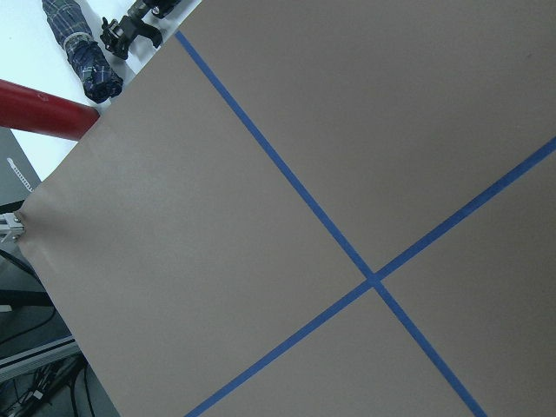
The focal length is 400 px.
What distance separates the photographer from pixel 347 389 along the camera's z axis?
1.482ft

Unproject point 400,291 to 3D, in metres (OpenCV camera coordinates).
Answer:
(0.131, 0.086, 0.432)

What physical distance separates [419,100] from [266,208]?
207mm

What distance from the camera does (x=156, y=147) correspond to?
53.8cm

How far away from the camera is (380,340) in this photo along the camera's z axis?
43.9 cm

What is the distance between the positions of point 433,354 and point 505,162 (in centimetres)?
20.9

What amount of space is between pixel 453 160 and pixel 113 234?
0.444m

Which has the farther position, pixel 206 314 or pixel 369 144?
pixel 206 314

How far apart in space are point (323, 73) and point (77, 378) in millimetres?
1530

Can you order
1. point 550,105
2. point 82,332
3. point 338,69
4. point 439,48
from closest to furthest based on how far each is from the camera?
point 550,105 < point 439,48 < point 338,69 < point 82,332

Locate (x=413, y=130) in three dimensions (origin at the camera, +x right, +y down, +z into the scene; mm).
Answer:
(142, -85, 427)

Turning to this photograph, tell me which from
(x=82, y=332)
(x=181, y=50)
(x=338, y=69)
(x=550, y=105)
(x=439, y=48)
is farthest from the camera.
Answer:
(x=82, y=332)

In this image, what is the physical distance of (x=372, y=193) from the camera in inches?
17.39

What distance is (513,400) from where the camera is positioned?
0.395 m

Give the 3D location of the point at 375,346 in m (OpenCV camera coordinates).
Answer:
(0.106, 0.148, 0.441)

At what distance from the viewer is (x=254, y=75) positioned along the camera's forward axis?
490 mm

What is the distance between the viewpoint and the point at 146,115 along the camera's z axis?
1.784ft

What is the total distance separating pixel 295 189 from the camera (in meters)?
0.472

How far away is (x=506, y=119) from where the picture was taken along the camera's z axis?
398mm

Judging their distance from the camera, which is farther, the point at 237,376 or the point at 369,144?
the point at 237,376

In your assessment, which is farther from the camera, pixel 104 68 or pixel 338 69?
pixel 104 68

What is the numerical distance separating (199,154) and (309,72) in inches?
6.69

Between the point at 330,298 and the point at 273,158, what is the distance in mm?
176
